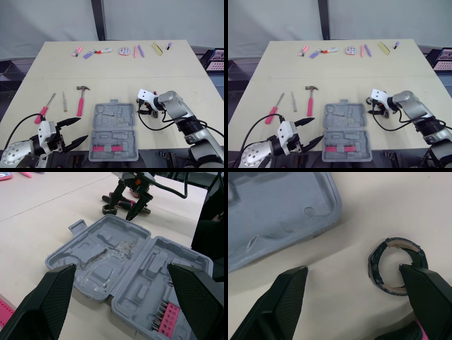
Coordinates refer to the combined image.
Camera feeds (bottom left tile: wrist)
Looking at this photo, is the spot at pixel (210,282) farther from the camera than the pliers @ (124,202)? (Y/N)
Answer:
N
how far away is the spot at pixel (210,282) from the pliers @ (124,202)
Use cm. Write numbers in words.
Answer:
Forty centimetres
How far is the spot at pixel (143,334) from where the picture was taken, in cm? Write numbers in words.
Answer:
Seventeen centimetres
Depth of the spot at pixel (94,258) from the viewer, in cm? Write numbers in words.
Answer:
Twenty-six centimetres
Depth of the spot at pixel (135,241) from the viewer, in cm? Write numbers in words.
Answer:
Thirty centimetres
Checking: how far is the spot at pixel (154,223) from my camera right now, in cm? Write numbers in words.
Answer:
Thirty-eight centimetres
